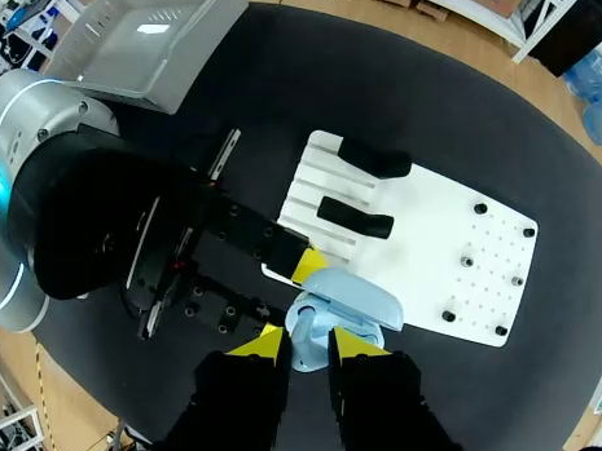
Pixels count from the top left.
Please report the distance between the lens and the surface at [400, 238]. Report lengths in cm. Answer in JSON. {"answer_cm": 26}
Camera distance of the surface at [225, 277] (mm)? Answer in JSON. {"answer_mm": 275}
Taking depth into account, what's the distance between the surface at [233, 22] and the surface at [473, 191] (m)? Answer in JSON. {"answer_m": 0.39}
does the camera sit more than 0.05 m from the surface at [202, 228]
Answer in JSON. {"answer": true}
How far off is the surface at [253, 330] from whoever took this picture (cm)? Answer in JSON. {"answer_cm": 13}
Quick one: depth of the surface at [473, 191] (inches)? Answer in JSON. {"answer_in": 10}
